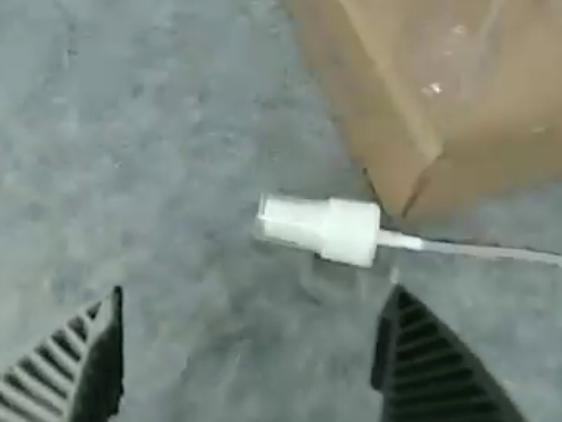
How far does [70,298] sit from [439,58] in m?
0.165

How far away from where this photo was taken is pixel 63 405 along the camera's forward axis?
0.093 m

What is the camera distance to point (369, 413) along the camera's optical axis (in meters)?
0.225

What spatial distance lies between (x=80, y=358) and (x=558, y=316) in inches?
7.12

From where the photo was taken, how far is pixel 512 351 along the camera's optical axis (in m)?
0.235

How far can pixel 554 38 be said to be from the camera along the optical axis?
0.946ft

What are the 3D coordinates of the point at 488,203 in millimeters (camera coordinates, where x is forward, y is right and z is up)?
(253, 71, 3)

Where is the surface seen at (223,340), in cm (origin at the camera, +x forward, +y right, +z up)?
(23.0, -1.9, -4.2)

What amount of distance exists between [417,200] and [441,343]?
123 millimetres

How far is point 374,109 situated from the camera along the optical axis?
23.4cm

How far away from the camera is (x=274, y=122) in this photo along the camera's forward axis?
0.859 ft

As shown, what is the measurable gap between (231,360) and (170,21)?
137mm

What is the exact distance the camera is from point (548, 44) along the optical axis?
0.941ft

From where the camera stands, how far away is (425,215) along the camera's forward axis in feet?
0.815

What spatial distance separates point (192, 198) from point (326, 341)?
6.8cm

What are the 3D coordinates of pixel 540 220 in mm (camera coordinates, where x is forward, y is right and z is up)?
(251, 87, -3)

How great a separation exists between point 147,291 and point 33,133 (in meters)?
0.077

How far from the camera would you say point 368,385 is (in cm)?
22.8
